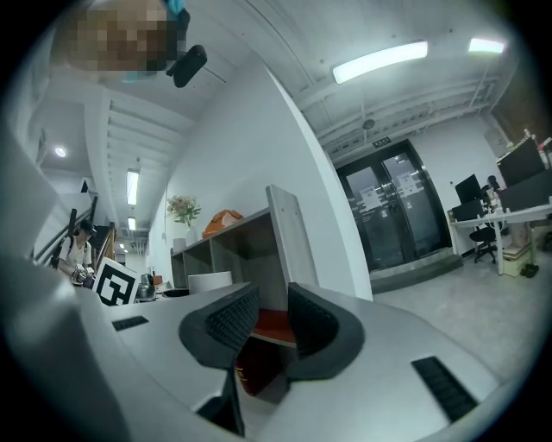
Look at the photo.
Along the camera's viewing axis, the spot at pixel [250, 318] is 0.09 metres out.
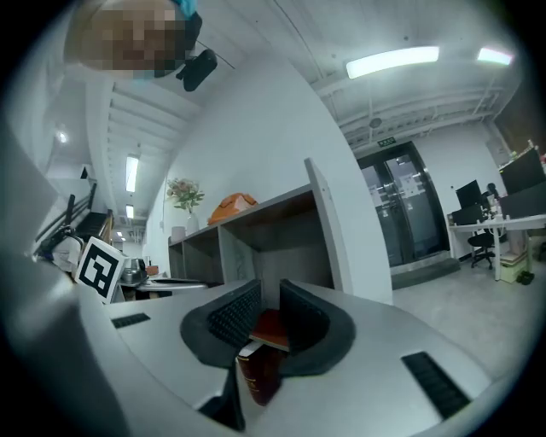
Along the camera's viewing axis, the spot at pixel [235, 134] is 0.57 metres out.
